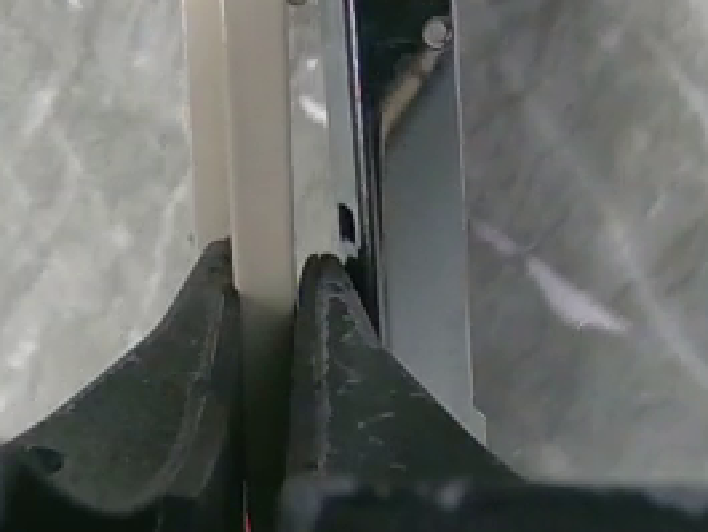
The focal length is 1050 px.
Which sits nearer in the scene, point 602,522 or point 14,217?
point 602,522

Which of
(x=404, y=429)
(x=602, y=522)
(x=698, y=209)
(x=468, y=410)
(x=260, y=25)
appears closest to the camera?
(x=602, y=522)

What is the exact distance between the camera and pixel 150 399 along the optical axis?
0.304 feet

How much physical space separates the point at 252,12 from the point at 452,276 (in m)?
0.05

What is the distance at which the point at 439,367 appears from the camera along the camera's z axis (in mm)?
143

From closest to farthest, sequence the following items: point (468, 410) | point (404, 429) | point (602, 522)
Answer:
point (602, 522)
point (404, 429)
point (468, 410)

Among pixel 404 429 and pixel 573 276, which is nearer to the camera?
pixel 404 429

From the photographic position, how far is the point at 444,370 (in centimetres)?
14.3

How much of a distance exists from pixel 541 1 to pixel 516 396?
88 millimetres

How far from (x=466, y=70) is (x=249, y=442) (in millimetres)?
164

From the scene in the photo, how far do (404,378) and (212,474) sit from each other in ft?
0.09

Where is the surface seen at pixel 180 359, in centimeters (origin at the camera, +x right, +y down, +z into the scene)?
(-1.7, 0.9, 10.3)

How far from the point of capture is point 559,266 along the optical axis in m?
0.23

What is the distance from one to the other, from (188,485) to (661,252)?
0.567 ft

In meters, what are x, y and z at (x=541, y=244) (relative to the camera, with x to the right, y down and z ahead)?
(0.041, -0.005, 0.230)

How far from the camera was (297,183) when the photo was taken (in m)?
0.24

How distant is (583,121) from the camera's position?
23.0 cm

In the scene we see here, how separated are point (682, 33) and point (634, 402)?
0.266ft

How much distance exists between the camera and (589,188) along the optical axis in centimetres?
22.9

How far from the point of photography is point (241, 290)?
124mm

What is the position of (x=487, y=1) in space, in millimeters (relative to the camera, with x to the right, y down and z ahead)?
(30, -60, 234)

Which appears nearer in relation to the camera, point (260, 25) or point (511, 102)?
point (260, 25)

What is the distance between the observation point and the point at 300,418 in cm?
9.1
